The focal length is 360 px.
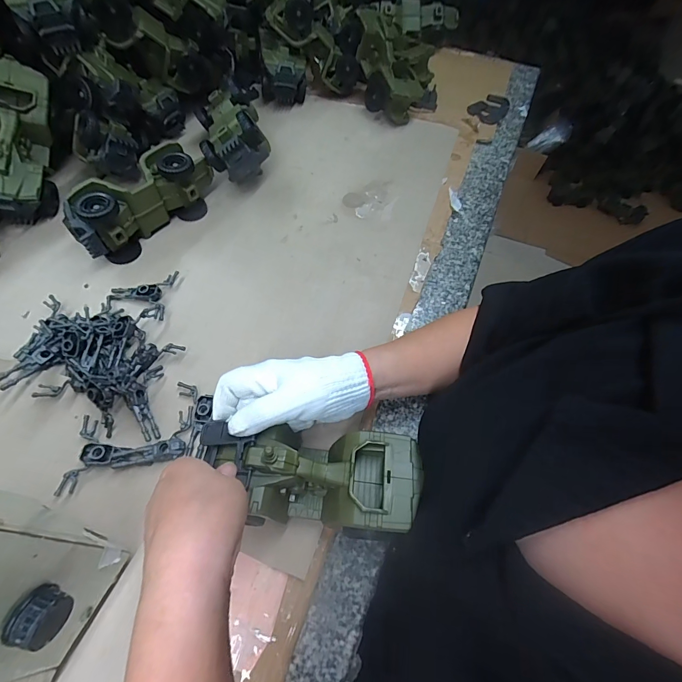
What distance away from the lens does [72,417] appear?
0.373 m

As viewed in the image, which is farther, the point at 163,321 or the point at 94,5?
the point at 94,5

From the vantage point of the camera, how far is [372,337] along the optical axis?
1.462 feet

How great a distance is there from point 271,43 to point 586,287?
774 mm

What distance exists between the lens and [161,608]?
0.160 meters

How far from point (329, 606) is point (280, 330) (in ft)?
0.913

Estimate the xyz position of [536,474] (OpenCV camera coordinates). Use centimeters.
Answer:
(9.5, 6.5, 17.7)

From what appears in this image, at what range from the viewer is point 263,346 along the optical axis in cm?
43.1

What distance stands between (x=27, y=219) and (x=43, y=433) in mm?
329

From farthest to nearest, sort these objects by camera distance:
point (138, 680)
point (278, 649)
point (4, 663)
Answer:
point (278, 649)
point (4, 663)
point (138, 680)

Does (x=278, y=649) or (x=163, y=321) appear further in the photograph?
(x=163, y=321)

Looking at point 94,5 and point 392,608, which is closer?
point 392,608

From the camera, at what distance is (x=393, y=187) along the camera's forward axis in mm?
588

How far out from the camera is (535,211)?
1669 mm

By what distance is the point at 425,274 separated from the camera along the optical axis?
0.497 meters

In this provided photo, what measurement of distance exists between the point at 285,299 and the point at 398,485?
0.263m

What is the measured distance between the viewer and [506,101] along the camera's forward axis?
29.11 inches

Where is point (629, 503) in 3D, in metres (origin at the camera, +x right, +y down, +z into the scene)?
(0.121, 0.068, 0.153)

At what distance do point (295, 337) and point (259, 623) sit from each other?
27.5 centimetres

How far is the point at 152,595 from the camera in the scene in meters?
0.165

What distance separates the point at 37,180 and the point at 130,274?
17.7cm

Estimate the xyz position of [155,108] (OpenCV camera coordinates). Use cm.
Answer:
(-29.6, -37.2, 58.2)

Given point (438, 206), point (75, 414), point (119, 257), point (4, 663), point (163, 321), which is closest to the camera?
point (4, 663)
